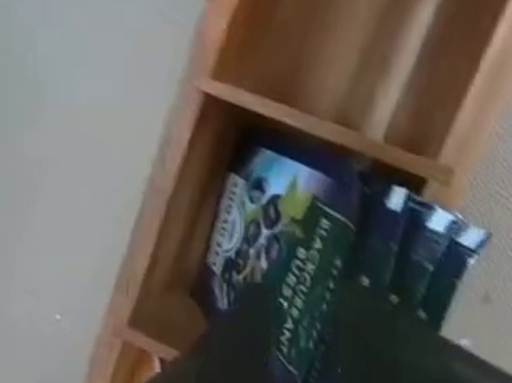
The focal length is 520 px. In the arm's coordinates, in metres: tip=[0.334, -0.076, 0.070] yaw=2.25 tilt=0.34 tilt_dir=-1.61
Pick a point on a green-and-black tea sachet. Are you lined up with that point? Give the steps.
Green-and-black tea sachet: pixel (280, 270)
Spot straight below the gripper: (323, 278)
Error right in the picture ≈ -0.013 m
Error up in the picture ≈ -0.001 m
Picture right, in the arm's axes = (cos(yaw), sin(yaw)) = (cos(2.25), sin(2.25)) = (-0.628, 0.778)
Picture up, in the arm's axes = (-sin(yaw), cos(yaw)) = (-0.778, -0.628)
Move = error right · picture right + error up · picture up = -0.013 · (-0.628, 0.778) + (-0.001) · (-0.778, -0.628) = (0.009, -0.009) m
Goal = tip + move = (0.334, -0.076) + (0.009, -0.009) = (0.343, -0.085) m
Length of the move = √(0.009² + (-0.009)²) = 0.013 m
Lined up (within 0.02 m)? 0.013 < 0.02, so yes
